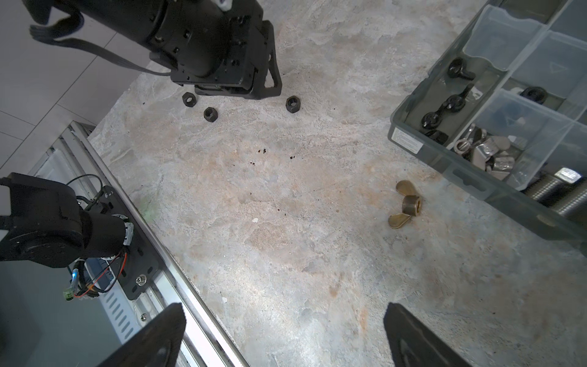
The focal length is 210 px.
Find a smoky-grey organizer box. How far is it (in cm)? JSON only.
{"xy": [520, 45], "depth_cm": 23.5}
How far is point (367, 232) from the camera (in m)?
0.265
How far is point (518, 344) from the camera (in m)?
0.205
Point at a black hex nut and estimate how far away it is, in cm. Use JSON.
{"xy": [294, 103], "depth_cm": 33.4}
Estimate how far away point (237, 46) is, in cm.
18.7
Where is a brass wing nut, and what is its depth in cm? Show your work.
Location: (404, 187)
Opposite edges: (402, 225), (411, 183)
Span in the image = √((411 - 402)² + (225 - 183)²) = 43 px
Real span ≈ 5.5 cm
Distance from the camera = focal length × real span / span in the image = 210 × 5.5 / 43 = 26.9 cm
